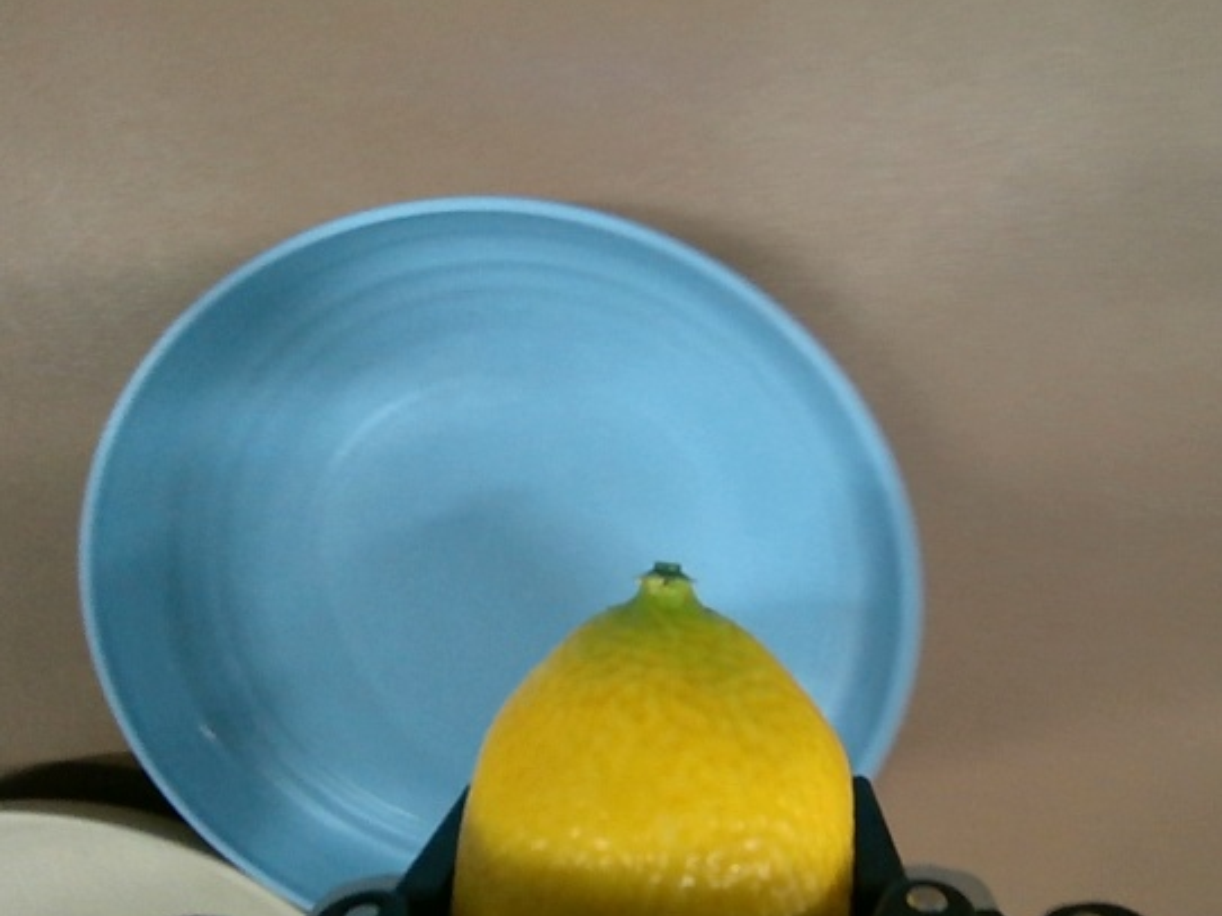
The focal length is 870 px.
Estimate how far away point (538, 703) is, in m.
0.12
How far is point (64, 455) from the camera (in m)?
0.22
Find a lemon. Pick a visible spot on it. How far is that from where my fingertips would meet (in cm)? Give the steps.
Where the fingertips would meet: pixel (667, 811), depth ≈ 16.4 cm
Lemon: pixel (658, 829), depth ≈ 10.3 cm
Ahead = object depth - fingertip depth = 10.3 - 16.4 = -6.1 cm
Right of the fingertips ≈ 0.3 cm
Down from the fingertips ≈ -2.0 cm
Distance = √(ahead² + right² + down²) = √((-6.1)² + 0.3² + (-2.0)²) = 6.4 cm
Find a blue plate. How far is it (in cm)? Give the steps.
Location: (428, 433)
Edge pixels: (86, 617), (876, 430)
Size in the image = √((876 - 86)² + (617 - 430)²) = 812 px
True size ≈ 19.1 cm
Depth = focal length · true size / size in the image = 870 · 19.1 / 812 = 20.5 cm
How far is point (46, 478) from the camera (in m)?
0.22
